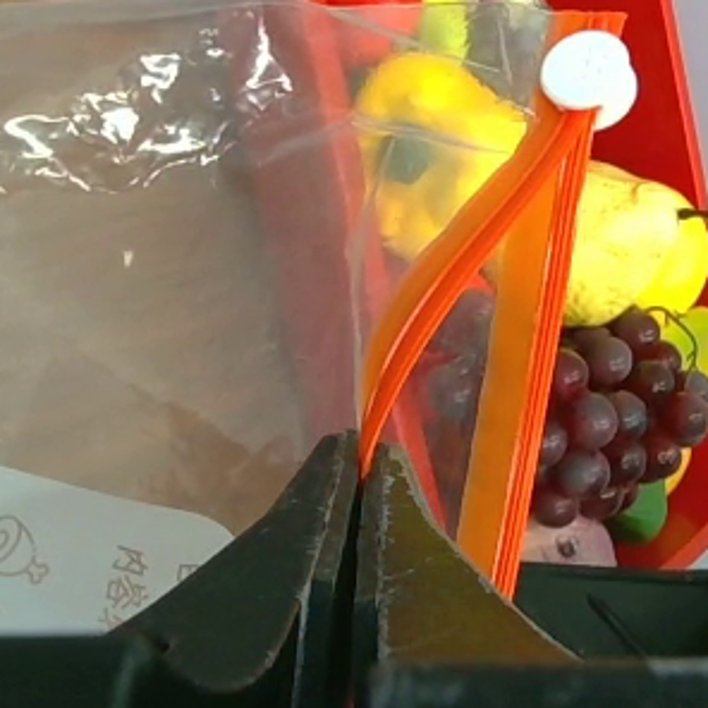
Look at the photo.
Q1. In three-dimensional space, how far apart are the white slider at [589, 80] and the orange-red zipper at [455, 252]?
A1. 0.04 m

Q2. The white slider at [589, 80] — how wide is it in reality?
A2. 0.02 m

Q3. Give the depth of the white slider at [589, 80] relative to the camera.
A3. 0.16 m

